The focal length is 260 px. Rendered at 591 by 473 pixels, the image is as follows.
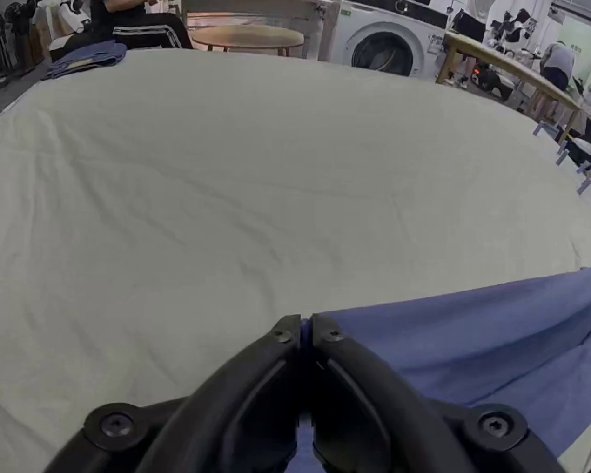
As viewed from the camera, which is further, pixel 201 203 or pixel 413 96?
pixel 413 96

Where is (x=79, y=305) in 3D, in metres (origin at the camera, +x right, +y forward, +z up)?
(-0.222, 0.212, -0.080)

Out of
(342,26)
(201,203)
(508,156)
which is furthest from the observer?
(342,26)

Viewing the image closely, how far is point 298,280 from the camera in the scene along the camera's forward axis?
277mm

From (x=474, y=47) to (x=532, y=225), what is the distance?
132.3 cm

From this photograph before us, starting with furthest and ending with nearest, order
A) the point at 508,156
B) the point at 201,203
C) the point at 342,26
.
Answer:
the point at 342,26
the point at 508,156
the point at 201,203

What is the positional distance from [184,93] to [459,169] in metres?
0.594

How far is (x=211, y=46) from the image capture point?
119.1cm

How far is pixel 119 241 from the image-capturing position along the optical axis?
0.262 meters

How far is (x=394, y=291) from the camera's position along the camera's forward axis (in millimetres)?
284

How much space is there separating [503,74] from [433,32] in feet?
11.263

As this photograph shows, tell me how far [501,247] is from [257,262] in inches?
14.64

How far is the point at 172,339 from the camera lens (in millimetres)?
220

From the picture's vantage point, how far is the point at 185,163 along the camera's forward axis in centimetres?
35.0

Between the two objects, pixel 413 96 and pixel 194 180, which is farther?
pixel 413 96

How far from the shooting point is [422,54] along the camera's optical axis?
1.085 m

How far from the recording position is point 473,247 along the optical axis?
33.4 centimetres

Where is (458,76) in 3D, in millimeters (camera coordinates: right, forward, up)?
(2323, 2801, 2192)

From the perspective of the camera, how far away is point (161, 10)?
1.004 m

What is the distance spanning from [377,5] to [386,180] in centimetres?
114.7

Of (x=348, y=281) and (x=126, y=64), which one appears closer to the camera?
(x=348, y=281)

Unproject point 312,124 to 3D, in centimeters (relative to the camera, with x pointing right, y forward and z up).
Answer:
(3.1, 46.0, 20.7)

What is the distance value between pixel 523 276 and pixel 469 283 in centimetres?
12.7
